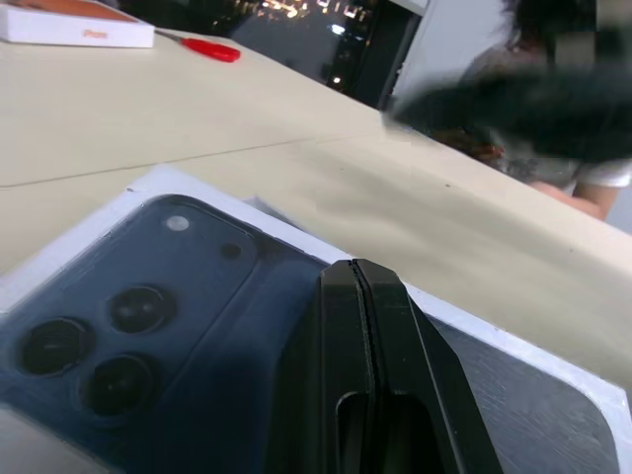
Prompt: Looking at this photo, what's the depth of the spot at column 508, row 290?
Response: It's roughly 259 millimetres from the lens.

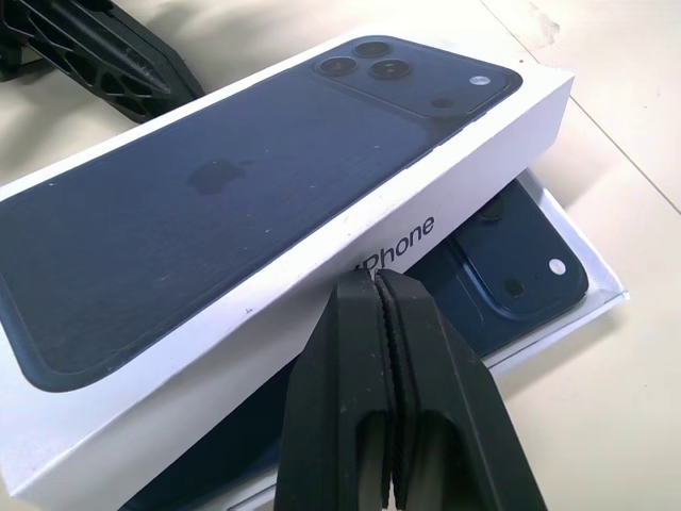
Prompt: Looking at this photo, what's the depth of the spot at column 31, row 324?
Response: It's roughly 84 millimetres from the lens.

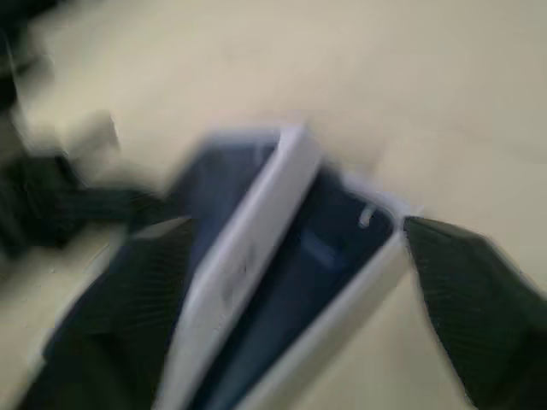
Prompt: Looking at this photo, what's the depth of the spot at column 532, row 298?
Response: It's roughly 60 millimetres from the lens.

